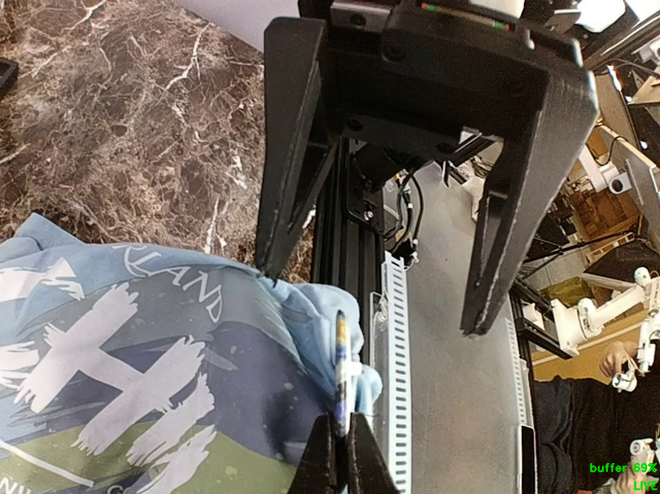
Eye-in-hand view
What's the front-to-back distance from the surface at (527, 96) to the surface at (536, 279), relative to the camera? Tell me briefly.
3286 millimetres more distance.
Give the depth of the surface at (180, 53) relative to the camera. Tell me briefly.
Estimated at 388 millimetres.
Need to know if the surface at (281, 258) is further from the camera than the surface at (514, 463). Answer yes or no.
No.
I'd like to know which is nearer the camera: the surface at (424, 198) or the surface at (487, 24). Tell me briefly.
Looks like the surface at (487, 24).
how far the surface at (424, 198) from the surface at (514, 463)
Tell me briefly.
Just about 514 millimetres.
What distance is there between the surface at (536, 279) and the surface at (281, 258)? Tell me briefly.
Looks like 4025 millimetres.
